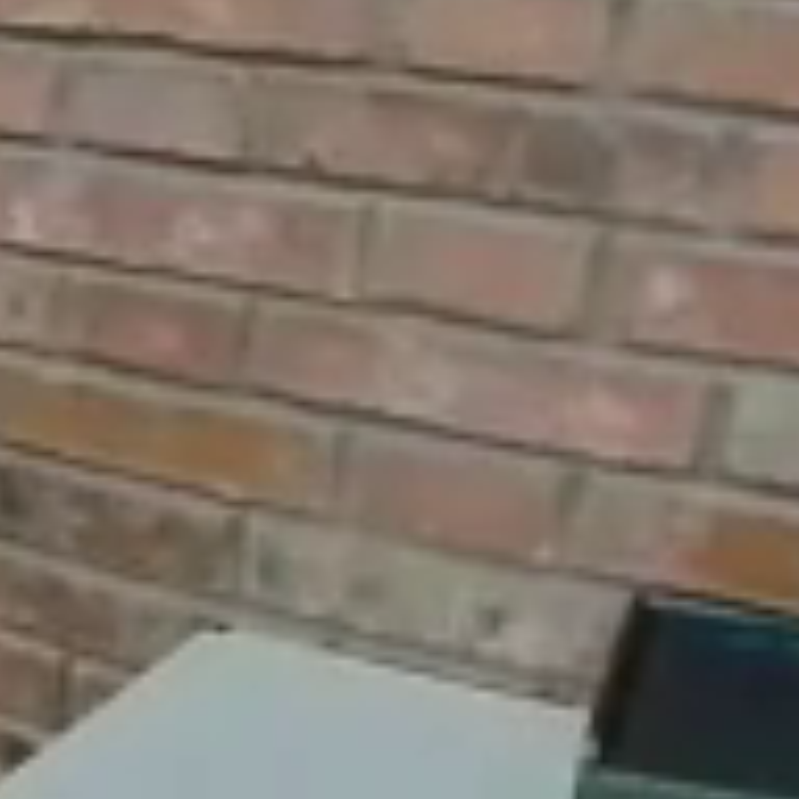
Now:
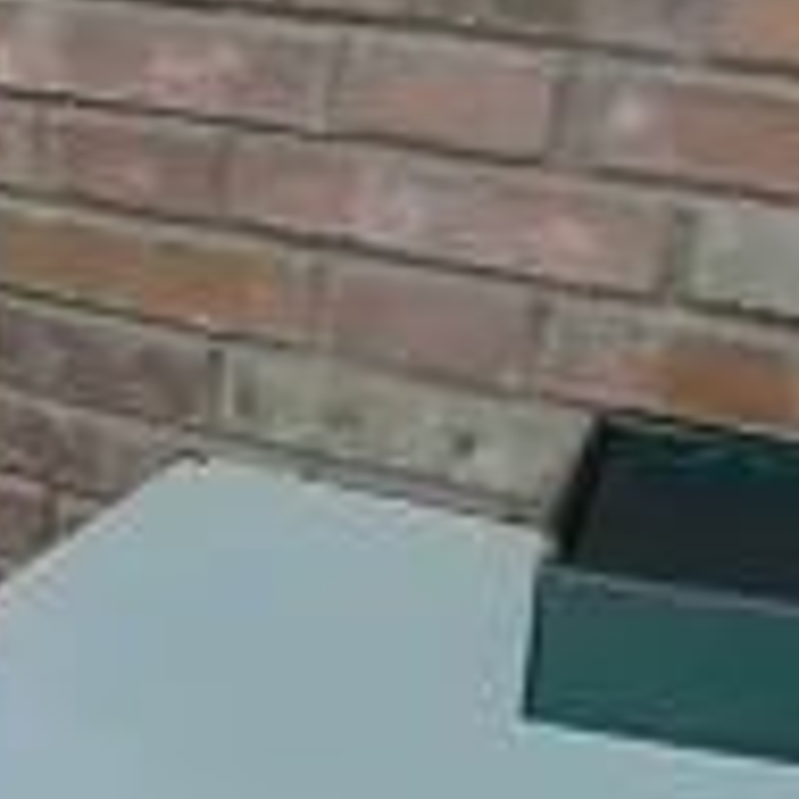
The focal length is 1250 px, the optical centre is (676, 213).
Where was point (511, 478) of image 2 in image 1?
[544, 654]
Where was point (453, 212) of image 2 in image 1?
[485, 384]
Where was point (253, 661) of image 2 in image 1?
out of view
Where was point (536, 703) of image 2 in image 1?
out of view
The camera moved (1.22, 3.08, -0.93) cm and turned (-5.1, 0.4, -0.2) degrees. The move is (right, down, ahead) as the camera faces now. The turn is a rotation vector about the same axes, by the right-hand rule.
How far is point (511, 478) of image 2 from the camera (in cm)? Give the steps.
Same point in image 1: (544, 654)
Lens distortion: too large to triangulate
Estimated depth ≈ 64.4 cm
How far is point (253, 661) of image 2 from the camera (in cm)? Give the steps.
Same point in image 1: out of view, so can't triangulate
Estimated depth ≈ 50.0 cm
